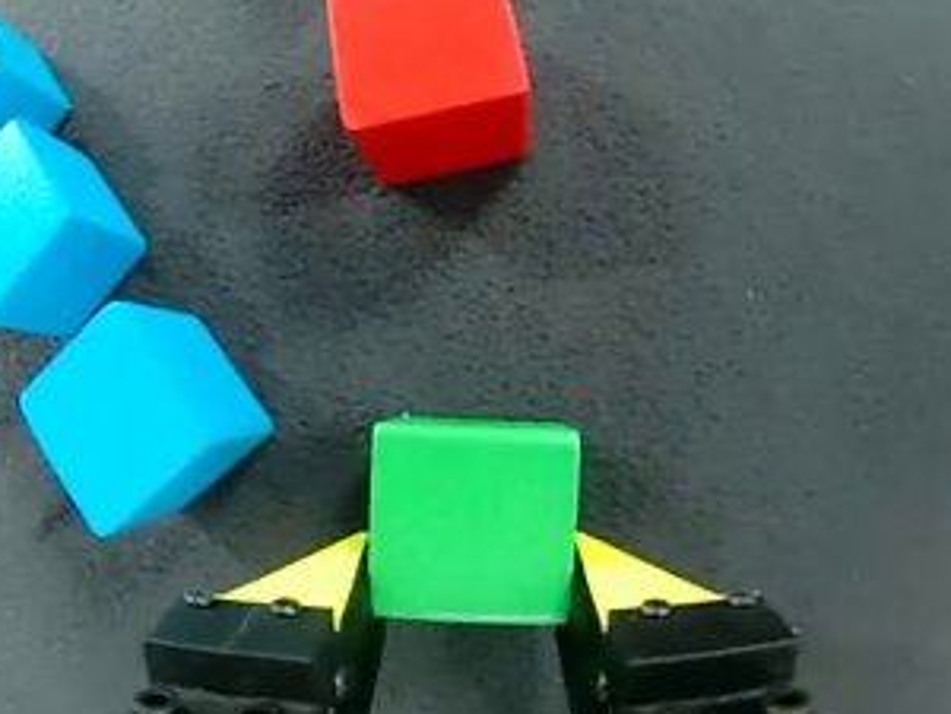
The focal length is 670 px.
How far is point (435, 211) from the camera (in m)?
0.130
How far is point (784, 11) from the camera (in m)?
0.131
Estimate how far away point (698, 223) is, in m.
0.126
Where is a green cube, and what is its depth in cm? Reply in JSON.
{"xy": [477, 518], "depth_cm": 9.0}
